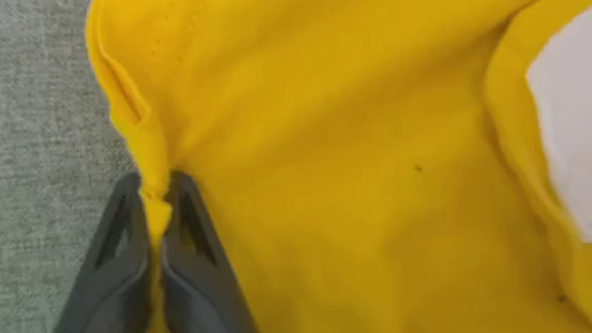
What's the camera depth reading for the surface at [407, 136] (m)? Just the number.
0.110
What distance separates the surface at [498, 85] from the camera (m)? Just the number.
0.113
Of the surface at [496, 64] and the surface at [154, 201], which sits deeper in the scene?
surface at [496, 64]
Tell me the distance from the camera to the surface at [405, 97]. Give it in m. Just the number.
0.111
I'm wondering how far the surface at [498, 85] is from the surface at [407, 136]. Give it in m. Just the number.
0.021
depth from camera for the surface at [413, 110]
Give it in m. Just the number.
0.111
From this vantage point, how far off is the surface at [300, 208] (m)? Just the number.
0.102
